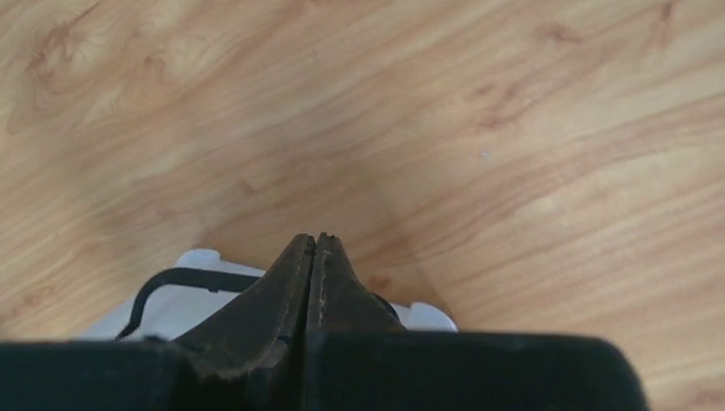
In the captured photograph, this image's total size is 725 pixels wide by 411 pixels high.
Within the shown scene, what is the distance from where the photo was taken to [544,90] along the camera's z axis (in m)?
0.228

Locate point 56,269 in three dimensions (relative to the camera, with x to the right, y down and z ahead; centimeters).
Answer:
(-18.6, 3.9, 31.1)

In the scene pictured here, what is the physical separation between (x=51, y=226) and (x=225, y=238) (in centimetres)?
11.2

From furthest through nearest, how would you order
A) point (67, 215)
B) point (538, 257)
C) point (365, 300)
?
1. point (67, 215)
2. point (538, 257)
3. point (365, 300)

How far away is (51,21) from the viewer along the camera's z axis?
25.9 centimetres

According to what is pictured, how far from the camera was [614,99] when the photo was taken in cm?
22.5

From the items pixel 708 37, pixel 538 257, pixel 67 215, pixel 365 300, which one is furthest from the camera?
pixel 67 215

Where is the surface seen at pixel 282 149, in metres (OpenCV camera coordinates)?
(-0.039, -0.027, 0.259)

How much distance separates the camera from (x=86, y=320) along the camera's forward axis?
1.048ft

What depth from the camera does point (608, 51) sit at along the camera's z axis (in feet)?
0.719

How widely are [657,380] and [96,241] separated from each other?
303 mm

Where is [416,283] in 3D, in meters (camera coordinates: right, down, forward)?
(0.026, 0.039, 0.269)

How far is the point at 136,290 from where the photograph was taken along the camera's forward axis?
30.4 centimetres

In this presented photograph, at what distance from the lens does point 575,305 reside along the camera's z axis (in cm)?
25.7

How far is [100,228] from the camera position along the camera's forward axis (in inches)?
11.61

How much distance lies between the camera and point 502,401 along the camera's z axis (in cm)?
3.2

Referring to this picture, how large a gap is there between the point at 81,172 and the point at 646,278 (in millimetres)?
292

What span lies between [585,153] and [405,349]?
22.3cm

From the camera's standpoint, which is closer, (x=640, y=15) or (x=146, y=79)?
(x=640, y=15)

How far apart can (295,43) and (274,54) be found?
0.038 ft

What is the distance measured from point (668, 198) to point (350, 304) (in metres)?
0.194

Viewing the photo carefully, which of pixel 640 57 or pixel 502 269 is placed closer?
pixel 640 57

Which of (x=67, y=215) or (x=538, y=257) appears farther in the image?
(x=67, y=215)
